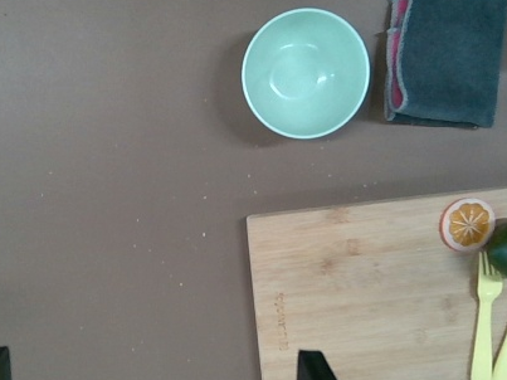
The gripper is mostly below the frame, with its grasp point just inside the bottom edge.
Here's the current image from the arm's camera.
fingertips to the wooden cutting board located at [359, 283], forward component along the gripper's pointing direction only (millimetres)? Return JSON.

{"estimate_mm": 350}

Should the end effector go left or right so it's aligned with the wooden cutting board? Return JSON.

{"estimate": "right"}

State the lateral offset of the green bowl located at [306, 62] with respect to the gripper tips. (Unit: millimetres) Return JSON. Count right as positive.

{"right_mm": 129}

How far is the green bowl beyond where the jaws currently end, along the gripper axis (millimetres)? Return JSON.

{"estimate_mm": 339}

